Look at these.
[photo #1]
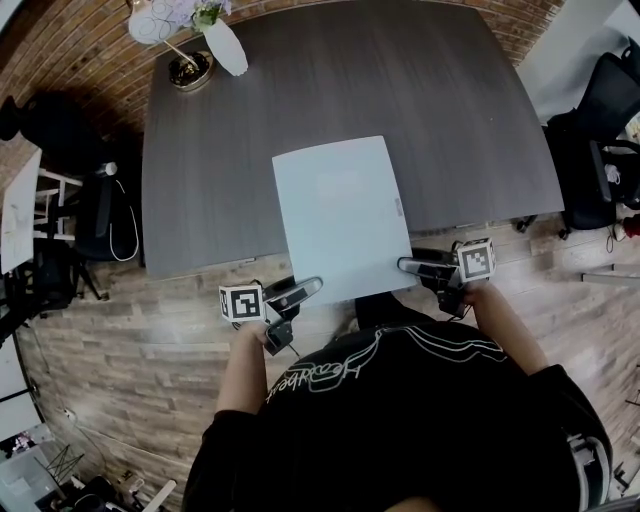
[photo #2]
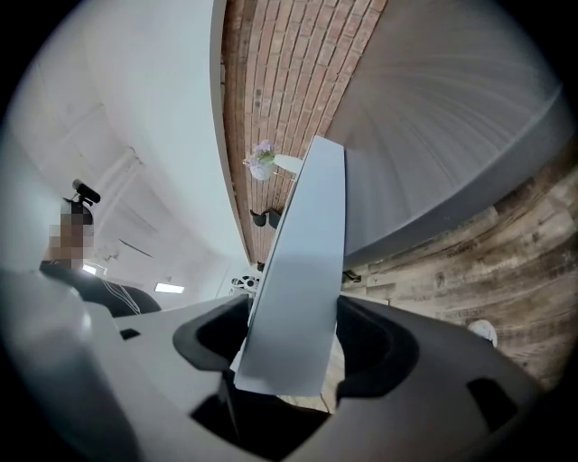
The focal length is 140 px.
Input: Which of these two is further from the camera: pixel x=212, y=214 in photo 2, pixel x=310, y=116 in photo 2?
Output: As for pixel x=212, y=214 in photo 2 and pixel x=310, y=116 in photo 2, the farther away is pixel x=212, y=214 in photo 2.
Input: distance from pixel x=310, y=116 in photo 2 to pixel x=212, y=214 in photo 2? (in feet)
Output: The Euclidean distance from pixel x=310, y=116 in photo 2 to pixel x=212, y=214 in photo 2 measures 5.6 ft.
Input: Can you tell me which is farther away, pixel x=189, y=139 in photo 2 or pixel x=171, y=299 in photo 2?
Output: Of the two, pixel x=189, y=139 in photo 2 and pixel x=171, y=299 in photo 2, the farther is pixel x=171, y=299 in photo 2.
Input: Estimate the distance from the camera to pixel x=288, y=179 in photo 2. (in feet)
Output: The distance between the camera and pixel x=288, y=179 in photo 2 comes out to 3.6 ft.
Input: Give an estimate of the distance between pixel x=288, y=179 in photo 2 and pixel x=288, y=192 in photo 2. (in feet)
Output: Measured in 3D, the distance from pixel x=288, y=179 in photo 2 to pixel x=288, y=192 in photo 2 is 0.5 ft.
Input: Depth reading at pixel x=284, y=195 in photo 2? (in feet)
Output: Pixel x=284, y=195 in photo 2 is at a depth of 4.2 ft.
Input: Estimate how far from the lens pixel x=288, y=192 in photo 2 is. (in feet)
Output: Pixel x=288, y=192 in photo 2 appears at a camera distance of 4.0 ft.
